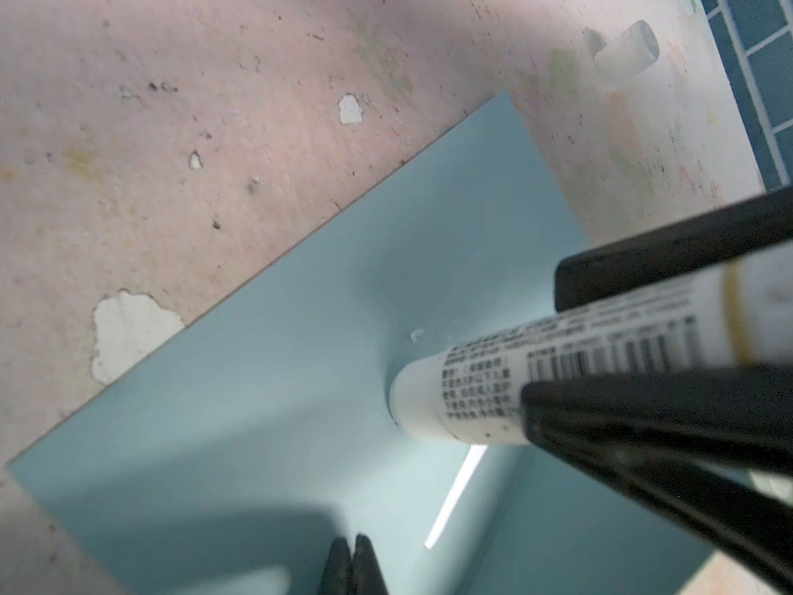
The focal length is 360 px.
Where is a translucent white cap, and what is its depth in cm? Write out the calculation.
Position in the image: (627, 52)
Edges: (615, 37), (640, 73)
Size in pixels = √((640 - 615)² + (73 - 37)²) = 44 px
Physical size ≈ 2.6 cm
Depth = focal length × physical size / size in pixels = 360 × 2.6 / 44 = 21.3 cm
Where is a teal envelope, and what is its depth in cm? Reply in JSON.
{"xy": [269, 437], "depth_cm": 9.5}
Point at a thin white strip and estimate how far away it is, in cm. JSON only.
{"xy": [455, 496], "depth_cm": 11.9}
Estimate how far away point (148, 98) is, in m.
0.096
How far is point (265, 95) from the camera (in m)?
0.113
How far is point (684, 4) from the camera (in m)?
0.363
